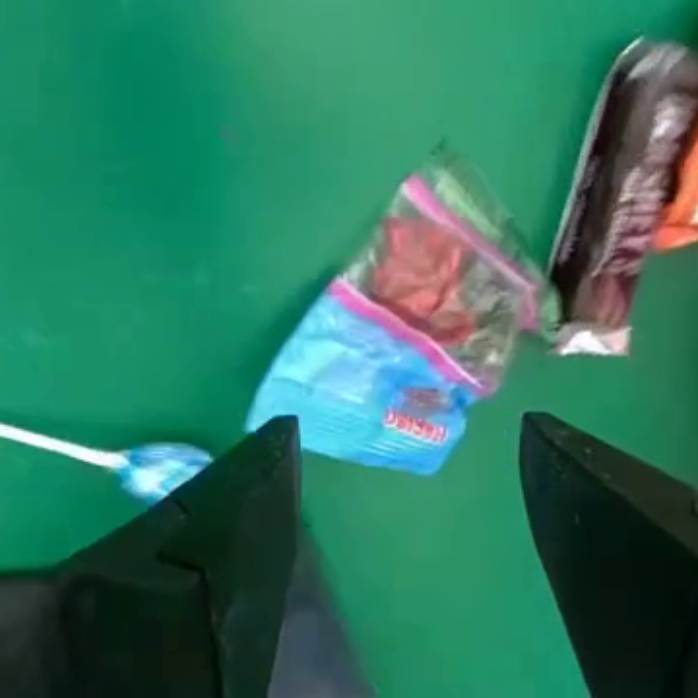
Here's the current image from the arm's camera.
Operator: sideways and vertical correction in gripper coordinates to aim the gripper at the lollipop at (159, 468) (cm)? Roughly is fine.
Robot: The in-plane displacement from the gripper axis to the lollipop at (159, 468) amounts to 6 centimetres left and 4 centimetres down.
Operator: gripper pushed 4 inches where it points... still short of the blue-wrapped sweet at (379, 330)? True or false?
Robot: false
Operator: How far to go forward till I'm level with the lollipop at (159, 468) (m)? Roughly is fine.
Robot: I'd say 0.06 metres.
